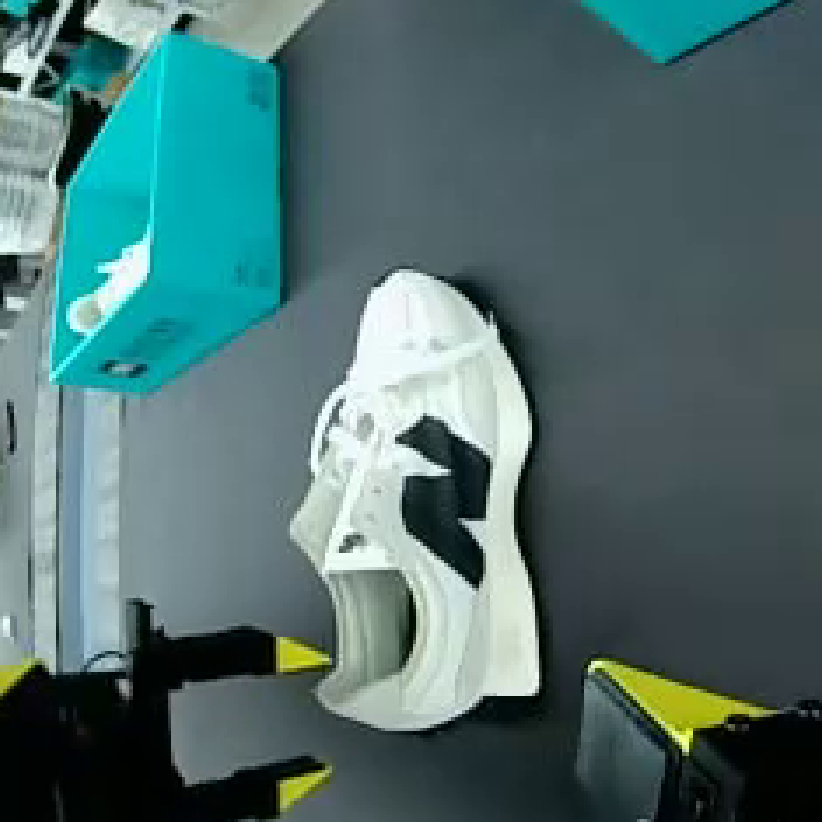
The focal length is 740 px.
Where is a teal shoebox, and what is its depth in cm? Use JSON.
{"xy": [183, 166], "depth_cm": 66.7}
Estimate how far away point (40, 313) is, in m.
1.784
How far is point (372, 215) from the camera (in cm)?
59.4
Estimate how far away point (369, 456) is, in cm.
41.9
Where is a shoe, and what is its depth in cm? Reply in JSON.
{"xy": [407, 540], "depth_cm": 38.9}
